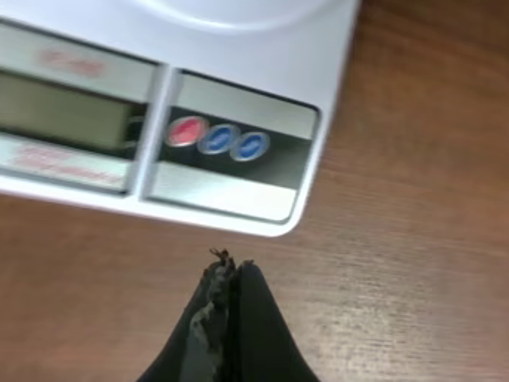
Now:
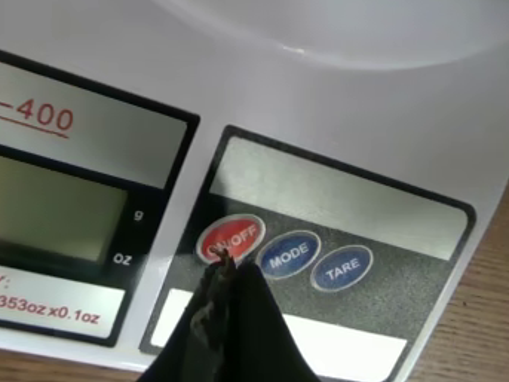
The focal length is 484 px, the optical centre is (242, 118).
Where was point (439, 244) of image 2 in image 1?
[302, 129]
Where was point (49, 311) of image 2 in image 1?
[93, 175]
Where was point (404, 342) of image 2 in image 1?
[294, 192]
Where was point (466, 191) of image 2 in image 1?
[313, 98]
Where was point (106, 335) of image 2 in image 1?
[122, 189]
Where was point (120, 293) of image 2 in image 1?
[129, 164]
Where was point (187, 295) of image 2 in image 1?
[163, 164]
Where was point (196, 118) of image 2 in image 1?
[160, 63]
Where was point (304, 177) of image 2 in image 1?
[222, 94]
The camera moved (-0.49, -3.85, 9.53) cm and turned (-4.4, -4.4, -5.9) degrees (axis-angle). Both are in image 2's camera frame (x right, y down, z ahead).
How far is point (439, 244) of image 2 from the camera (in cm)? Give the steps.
Match in image 1: (302, 129)
Lens distortion: small
Corrected for the turn = (302, 129) rotated by (4.4, 4.4, 5.9) degrees = (341, 100)
Shift in y = 100 - 244 = -144 px
Pixels from centre = 100 - 118 = -18 px
Depth = (focal length · move down - pixels from centre · move ahead) / shift = (484 · (-3.85) - (-18) · 9.53) / (-144) = (-1863.4 - (-171.54)) / (-144) = -1691.86 / (-144) = 11.7 cm
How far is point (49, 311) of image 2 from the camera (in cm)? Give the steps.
Match in image 1: (93, 175)
Lens distortion: small
Corrected for the turn = (93, 175) rotated by (4.4, 4.4, 5.9) degrees = (130, 124)
Shift in y = 124 - 311 = -187 px
Pixels from centre = 124 - 118 = 6 px
Depth = (focal length · move down - pixels from centre · move ahead) / shift = (484 · (-3.85) - 6 · 9.53) / (-187) = (-1863.4 - 57.18) / (-187) = -1920.58 / (-187) = 10.3 cm
